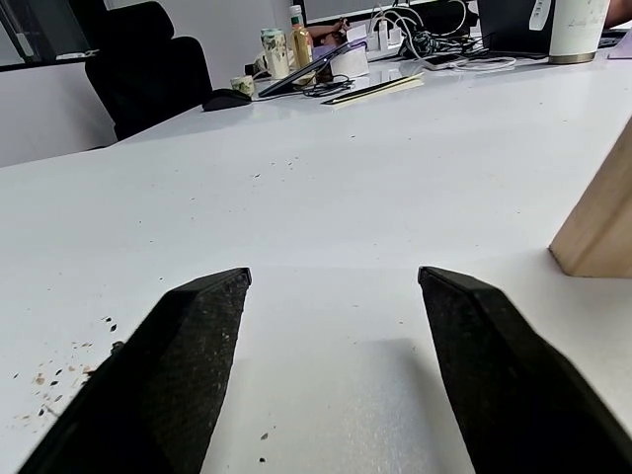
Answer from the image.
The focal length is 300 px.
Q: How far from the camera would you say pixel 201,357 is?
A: Approx. 7.0 centimeters.
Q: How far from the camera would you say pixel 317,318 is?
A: Approx. 12.7 centimeters.
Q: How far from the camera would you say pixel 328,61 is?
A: Approx. 72.2 centimeters.
